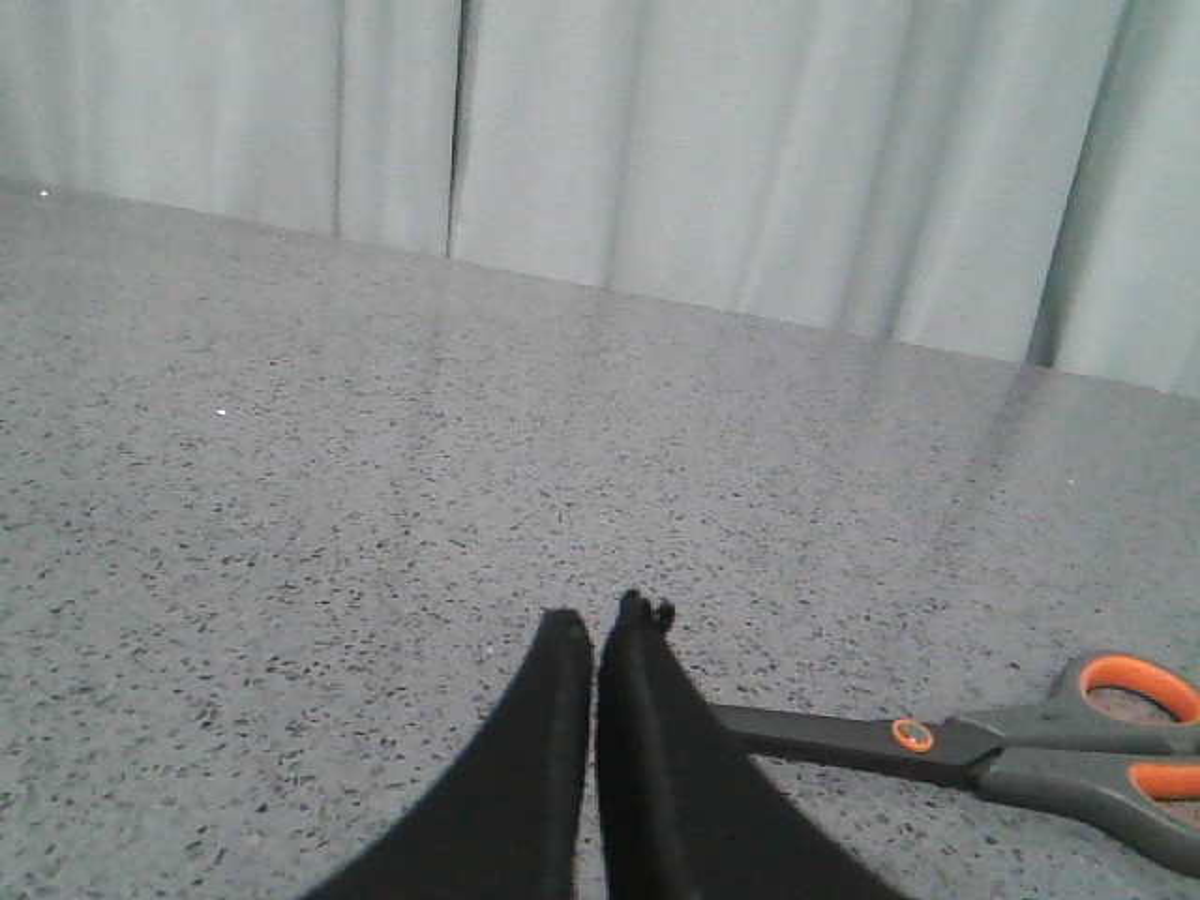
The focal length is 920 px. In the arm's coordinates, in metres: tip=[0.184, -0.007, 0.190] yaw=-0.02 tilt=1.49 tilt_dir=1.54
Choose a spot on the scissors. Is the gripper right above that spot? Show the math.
Scissors: at (1011, 741)
Spot straight below the gripper: below the image
Error right in the image ≈ 0.128 m
Error up in the image ≈ 0.096 m
Image right, in the arm's axes = (cos(yaw), sin(yaw)) = (cos(-0.02), sin(-0.02)) = (1.000, -0.020)
Image up, in the arm's axes = (-sin(yaw), cos(yaw)) = (0.020, 1.000)
Move = error right × image right + error up × image up = 0.128 × (1.000, -0.020) + 0.096 × (0.020, 1.000) = (0.130, 0.093) m
Goal = tip + move = (0.184, -0.007) + (0.130, 0.093) = (0.314, 0.086) m
Distance to move = √(0.130² + 0.093²) = 0.160 m
Lined up (within 0.02 m)? 0.160 ≥ 0.02, so no
